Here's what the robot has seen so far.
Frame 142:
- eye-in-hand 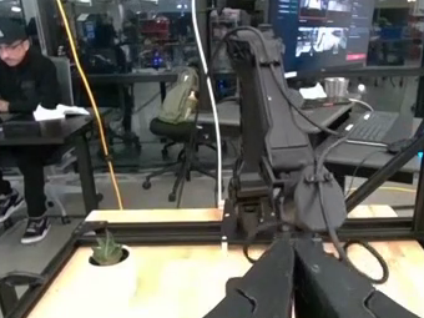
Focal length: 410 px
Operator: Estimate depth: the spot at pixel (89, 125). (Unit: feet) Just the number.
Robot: 7.5
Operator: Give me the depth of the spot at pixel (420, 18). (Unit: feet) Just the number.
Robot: 10.8
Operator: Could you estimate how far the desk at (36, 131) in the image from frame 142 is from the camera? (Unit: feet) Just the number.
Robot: 6.8
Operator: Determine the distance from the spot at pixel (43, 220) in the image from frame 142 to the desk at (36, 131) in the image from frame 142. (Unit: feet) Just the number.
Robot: 2.4
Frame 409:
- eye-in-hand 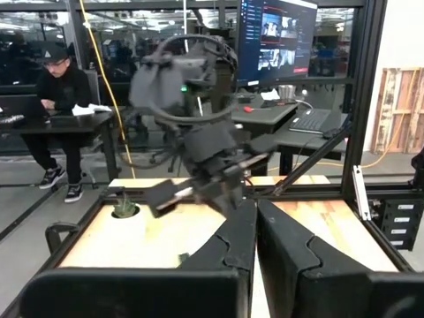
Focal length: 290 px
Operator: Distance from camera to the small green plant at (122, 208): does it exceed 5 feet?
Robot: No
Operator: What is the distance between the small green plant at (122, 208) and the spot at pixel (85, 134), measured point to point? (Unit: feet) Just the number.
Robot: 6.2
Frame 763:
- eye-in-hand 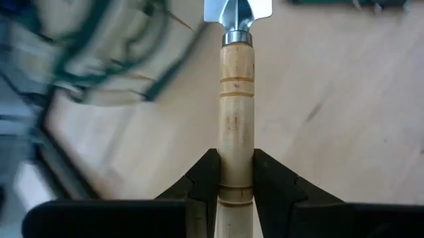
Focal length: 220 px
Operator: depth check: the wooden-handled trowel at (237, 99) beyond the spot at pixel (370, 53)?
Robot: No
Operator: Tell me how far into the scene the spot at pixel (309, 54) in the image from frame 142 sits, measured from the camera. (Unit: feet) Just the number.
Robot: 4.1
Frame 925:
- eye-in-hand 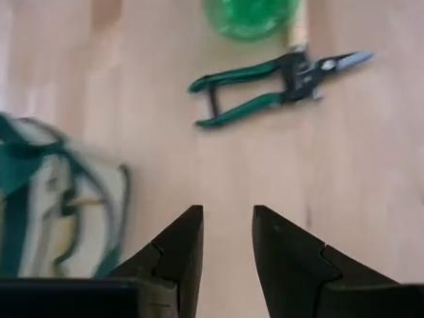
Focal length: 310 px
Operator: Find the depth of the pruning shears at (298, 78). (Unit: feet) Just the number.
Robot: 1.0
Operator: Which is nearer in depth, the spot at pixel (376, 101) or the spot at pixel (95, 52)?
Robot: spot at pixel (376, 101)
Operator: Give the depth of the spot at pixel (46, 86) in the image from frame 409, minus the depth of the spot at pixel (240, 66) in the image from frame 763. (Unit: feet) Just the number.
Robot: 7.8
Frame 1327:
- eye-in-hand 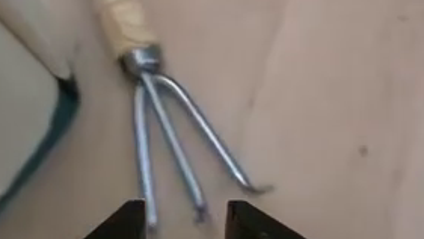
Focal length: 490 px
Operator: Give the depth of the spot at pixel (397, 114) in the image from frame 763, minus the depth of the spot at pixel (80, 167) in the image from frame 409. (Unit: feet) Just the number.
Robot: -7.6
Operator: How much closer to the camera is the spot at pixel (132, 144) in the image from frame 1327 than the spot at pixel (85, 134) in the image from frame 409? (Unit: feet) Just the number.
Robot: 7.2
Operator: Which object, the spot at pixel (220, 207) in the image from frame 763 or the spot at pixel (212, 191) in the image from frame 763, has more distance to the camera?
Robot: spot at pixel (220, 207) in the image from frame 763
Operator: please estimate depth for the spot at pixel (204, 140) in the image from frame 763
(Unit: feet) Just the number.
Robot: 0.9
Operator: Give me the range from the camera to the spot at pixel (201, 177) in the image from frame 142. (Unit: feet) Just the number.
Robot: 11.1
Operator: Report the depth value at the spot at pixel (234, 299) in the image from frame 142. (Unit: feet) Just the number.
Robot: 0.2
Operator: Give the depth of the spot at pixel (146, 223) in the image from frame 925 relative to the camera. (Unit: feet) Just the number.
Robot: 1.0
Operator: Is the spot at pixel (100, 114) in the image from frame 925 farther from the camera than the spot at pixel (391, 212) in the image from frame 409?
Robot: No
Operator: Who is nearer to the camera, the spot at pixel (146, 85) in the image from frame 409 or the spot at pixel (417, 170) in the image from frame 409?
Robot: spot at pixel (146, 85) in the image from frame 409
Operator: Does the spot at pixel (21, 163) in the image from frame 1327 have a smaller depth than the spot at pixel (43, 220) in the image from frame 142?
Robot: Yes
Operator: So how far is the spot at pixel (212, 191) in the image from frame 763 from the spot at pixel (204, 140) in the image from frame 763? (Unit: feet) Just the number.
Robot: 0.7
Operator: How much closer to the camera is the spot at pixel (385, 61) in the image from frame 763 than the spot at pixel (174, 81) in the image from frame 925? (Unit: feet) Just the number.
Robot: 0.5
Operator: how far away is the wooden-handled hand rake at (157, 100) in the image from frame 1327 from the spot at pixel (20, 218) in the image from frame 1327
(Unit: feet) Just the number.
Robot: 0.2
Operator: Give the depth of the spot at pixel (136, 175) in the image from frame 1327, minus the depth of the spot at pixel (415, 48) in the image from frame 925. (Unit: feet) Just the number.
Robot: -0.4
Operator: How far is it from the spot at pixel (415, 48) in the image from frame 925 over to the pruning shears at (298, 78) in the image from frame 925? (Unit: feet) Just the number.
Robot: 0.3
